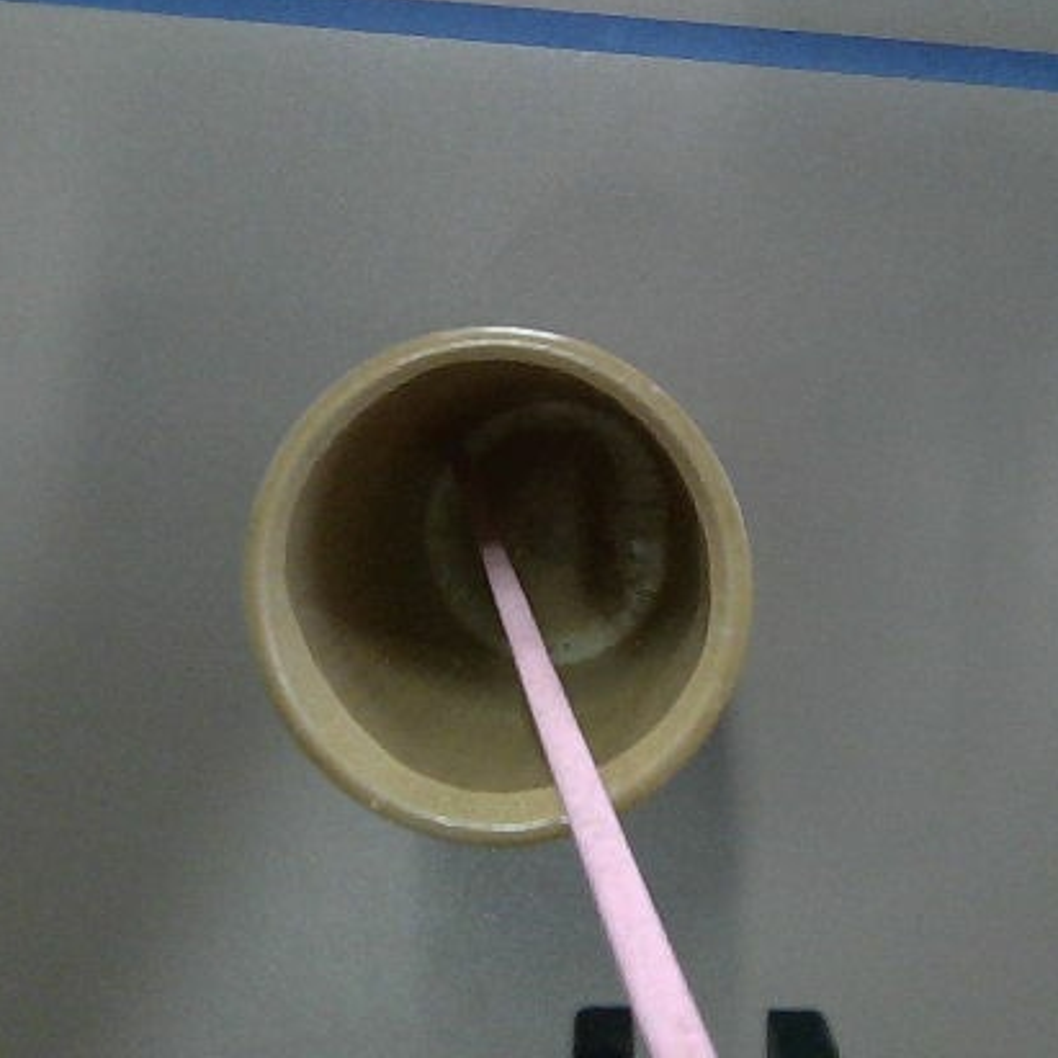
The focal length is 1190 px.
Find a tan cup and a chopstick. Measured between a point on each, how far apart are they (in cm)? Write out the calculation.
Tan cup: pixel (287, 711), depth ≈ 19.3 cm
Chopstick: pixel (557, 727), depth ≈ 20.0 cm
Difference in the image plane ≈ 4.4 cm
Depth difference = 20.0 - 19.3 = 0.7 cm
Straight-line distance = sqrt(difference in the image plane^2 + depth difference^2) = sqrt(4.4^2 + 0.7^2) = 4.5 cm
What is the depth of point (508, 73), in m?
0.32
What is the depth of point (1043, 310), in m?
0.32
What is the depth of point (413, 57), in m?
0.32
